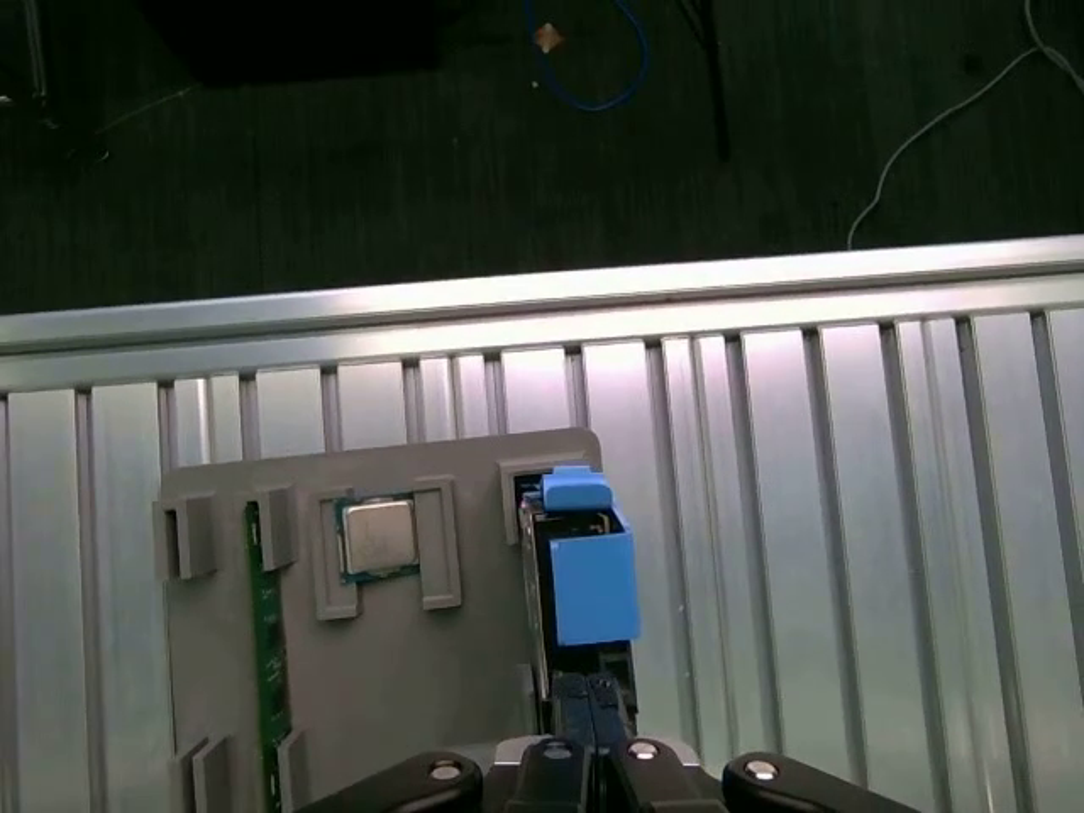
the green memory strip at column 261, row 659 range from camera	283 mm
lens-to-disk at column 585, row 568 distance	164 mm
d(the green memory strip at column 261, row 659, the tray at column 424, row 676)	71 mm
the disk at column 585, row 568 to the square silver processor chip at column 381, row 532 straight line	162 mm
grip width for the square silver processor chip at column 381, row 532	32 mm
